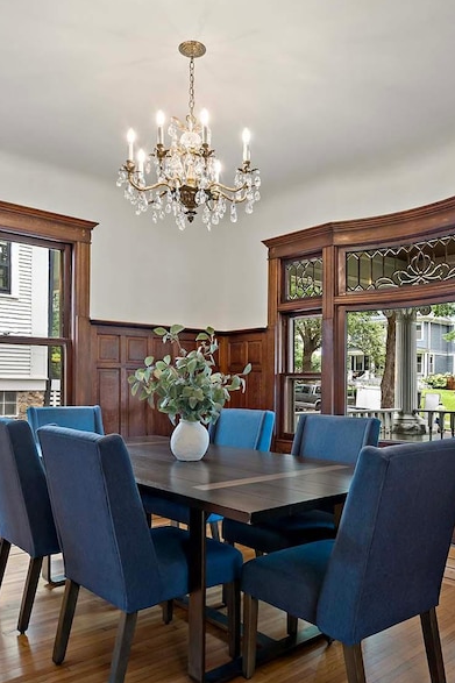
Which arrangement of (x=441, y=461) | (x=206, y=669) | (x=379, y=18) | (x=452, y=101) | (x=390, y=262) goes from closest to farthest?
(x=441, y=461) < (x=206, y=669) < (x=379, y=18) < (x=452, y=101) < (x=390, y=262)

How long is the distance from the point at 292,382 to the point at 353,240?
1.42 meters

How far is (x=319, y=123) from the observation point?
420cm

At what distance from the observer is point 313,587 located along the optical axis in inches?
76.9

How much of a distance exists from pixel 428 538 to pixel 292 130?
125 inches

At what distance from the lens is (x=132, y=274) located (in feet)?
18.3

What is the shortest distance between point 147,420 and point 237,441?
1.81 meters

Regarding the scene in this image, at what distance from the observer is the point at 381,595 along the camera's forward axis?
1864 millimetres

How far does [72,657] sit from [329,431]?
180cm

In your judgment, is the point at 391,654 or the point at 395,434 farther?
the point at 395,434

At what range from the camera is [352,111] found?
399cm

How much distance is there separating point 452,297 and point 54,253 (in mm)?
3293

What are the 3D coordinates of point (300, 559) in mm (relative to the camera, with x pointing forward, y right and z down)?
(2138, 277, 823)

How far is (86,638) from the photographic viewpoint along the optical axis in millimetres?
2676

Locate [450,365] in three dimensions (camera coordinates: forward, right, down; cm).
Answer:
(497, 190, 22)

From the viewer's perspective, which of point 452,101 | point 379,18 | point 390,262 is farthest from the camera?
point 390,262

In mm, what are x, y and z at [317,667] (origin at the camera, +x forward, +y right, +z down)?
(2370, 384, 1397)

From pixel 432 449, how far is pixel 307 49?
7.74ft

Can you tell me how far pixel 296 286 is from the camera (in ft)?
18.4

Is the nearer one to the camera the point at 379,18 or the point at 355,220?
the point at 379,18

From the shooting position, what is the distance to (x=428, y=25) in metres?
3.06

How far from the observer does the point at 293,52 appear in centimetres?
334

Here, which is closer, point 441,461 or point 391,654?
point 441,461
